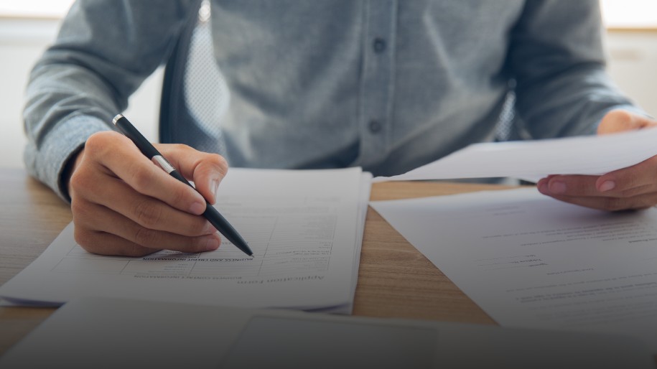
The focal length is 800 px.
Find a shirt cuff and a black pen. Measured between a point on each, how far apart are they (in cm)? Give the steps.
Shirt cuff: at (61, 151), depth ≈ 65.1 cm
Black pen: at (176, 174), depth ≈ 54.6 cm
Difference across the image ≈ 11.5 cm
Depth difference = 65.1 - 54.6 = 10.5 cm
Distance = √(difference across the image² + depth difference²) = √(11.5² + 10.5²) = 15.6 cm
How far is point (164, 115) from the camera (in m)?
0.827
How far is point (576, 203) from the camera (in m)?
0.638
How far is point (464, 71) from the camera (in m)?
0.879
